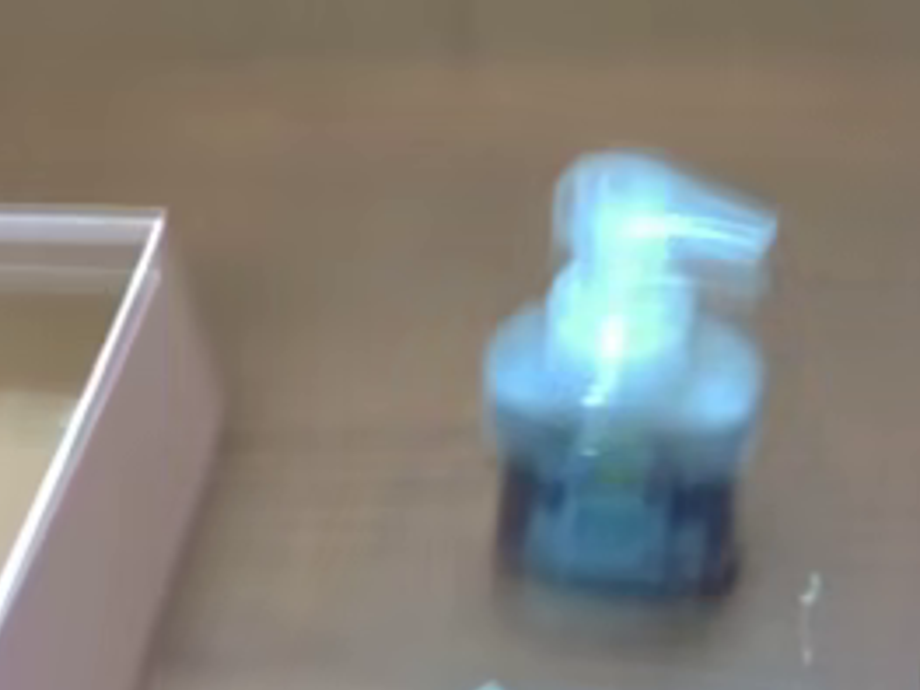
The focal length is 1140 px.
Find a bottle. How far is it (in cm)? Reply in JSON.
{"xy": [620, 359], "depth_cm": 31.3}
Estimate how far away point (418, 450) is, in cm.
43.7
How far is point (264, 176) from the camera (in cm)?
57.3
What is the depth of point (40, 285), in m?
0.436
